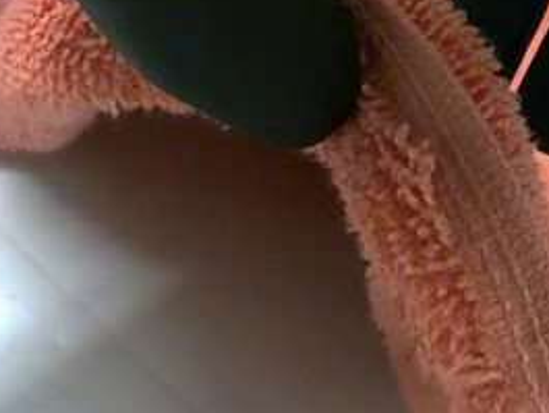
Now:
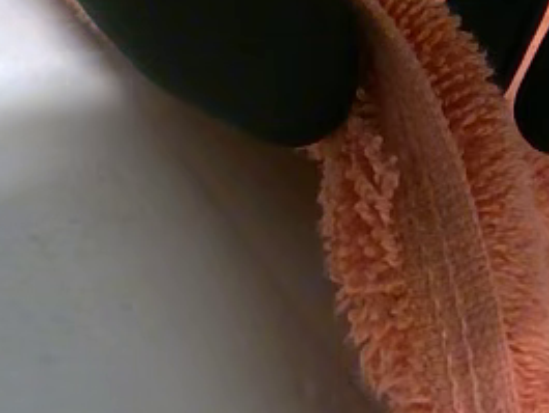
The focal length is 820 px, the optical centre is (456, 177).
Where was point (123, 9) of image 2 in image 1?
on the gripper
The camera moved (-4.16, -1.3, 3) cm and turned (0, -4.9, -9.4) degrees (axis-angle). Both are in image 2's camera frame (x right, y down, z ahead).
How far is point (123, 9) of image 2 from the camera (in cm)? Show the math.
In image 1: it moves with the camera, so can't triangulate
Estimated depth: about 6.7 cm
